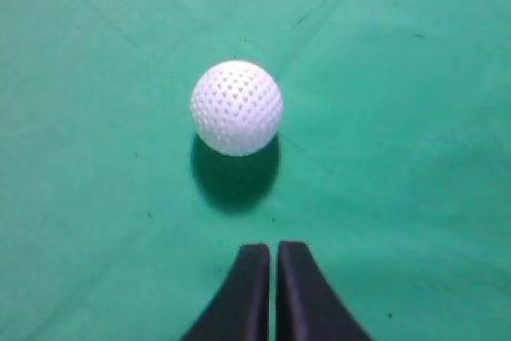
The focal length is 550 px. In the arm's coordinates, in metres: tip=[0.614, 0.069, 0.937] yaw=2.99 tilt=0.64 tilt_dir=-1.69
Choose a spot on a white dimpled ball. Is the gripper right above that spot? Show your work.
White dimpled ball: pixel (235, 104)
Going straight down, the gripper lands at: (278, 290)
Gap right in the image ≈ -0.018 m
Gap up in the image ≈ 0.071 m
Image right, in the arm's axes = (cos(yaw), sin(yaw)) = (cos(2.99), sin(2.99)) = (-0.989, 0.151)
Image up, in the arm's axes = (-sin(yaw), cos(yaw)) = (-0.151, -0.989)
Move = gap right * image right + gap up * image up = -0.018 * (-0.989, 0.151) + 0.071 * (-0.151, -0.989) = (0.007, -0.073) m
New position = tip + move = (0.614, 0.069) + (0.007, -0.073) = (0.621, -0.004) m
Distance to move = sqrt(0.007^2 + (-0.073)^2) = 0.073 m
Lined up (within 0.02 m)? 0.073 >= 0.02, so no
